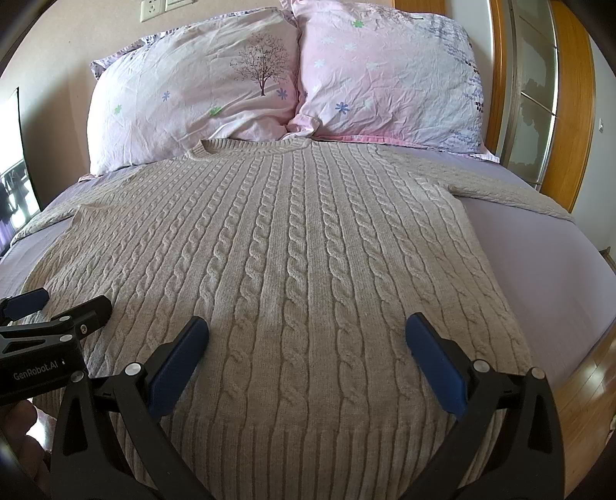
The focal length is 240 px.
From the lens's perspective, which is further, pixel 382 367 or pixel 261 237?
pixel 261 237

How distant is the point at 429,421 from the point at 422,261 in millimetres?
109

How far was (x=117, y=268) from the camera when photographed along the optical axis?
0.15m

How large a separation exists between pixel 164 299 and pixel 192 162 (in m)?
0.31

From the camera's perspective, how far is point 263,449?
69 mm

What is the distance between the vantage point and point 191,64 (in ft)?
1.03

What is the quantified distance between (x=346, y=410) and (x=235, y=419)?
0.157 feet

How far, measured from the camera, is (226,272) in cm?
14.8

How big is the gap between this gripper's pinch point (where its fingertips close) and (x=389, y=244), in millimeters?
84

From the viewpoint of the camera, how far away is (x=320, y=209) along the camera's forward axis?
211 mm

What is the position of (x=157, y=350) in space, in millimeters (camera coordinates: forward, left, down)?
(76, 60, 41)

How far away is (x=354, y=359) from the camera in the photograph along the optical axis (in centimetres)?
10.2

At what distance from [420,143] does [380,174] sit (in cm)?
25.7

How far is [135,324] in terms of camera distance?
4.43 inches

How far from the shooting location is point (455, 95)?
336 mm

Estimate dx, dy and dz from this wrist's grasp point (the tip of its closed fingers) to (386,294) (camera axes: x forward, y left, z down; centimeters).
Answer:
(0.3, -4.7, -1.0)

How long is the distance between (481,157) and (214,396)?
640 mm

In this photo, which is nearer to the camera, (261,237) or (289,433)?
(289,433)

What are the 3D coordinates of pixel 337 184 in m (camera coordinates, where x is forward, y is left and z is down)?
(0.253, -0.036, -0.072)

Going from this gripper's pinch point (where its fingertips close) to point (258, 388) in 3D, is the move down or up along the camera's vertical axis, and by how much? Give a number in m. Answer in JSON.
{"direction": "down", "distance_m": 0.026}

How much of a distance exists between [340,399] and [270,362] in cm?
3.7

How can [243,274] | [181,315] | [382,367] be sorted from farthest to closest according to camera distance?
[243,274] > [181,315] > [382,367]

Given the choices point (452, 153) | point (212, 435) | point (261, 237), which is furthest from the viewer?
point (452, 153)

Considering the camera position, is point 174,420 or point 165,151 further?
point 165,151

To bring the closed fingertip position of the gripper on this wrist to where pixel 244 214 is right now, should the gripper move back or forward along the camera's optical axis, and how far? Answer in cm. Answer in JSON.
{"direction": "forward", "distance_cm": 7.7}

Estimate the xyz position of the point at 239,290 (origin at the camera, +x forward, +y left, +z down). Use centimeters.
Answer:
(13.7, 4.0, 2.5)

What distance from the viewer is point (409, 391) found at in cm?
8.6
